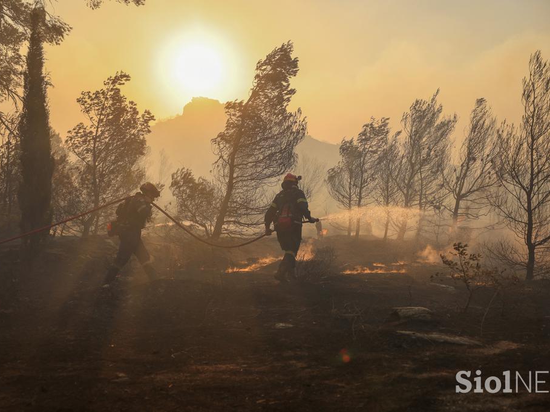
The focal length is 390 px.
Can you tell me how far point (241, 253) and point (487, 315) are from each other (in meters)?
15.6

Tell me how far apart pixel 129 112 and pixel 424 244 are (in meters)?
20.7

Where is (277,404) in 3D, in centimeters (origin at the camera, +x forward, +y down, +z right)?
(303, 153, 2)

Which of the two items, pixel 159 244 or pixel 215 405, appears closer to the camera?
pixel 215 405

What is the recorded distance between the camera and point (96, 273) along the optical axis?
11690 mm

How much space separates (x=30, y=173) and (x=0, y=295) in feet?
16.9

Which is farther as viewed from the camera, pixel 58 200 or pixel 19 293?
pixel 58 200

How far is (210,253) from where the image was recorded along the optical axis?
14056 mm

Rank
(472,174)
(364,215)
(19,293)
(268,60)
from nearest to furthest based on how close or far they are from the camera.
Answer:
(19,293)
(268,60)
(472,174)
(364,215)

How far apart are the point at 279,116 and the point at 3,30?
9394mm

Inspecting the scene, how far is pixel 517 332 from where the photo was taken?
503 centimetres

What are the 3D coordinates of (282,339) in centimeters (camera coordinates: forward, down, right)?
(491, 167, 9)

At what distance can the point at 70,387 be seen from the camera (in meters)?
3.39

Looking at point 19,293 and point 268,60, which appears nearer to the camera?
point 19,293

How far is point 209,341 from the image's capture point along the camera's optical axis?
4881 millimetres

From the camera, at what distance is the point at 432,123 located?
1080 inches

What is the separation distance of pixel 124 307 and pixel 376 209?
2526 centimetres

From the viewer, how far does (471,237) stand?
29.0m

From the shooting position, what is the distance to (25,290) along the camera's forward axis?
8274 millimetres

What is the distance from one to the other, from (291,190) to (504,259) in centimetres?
746

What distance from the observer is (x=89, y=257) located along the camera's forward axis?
1309cm

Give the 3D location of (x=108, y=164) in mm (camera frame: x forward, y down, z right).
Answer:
(15051, -1600, -6345)

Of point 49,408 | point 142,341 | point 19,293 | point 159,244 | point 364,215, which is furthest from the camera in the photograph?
point 364,215
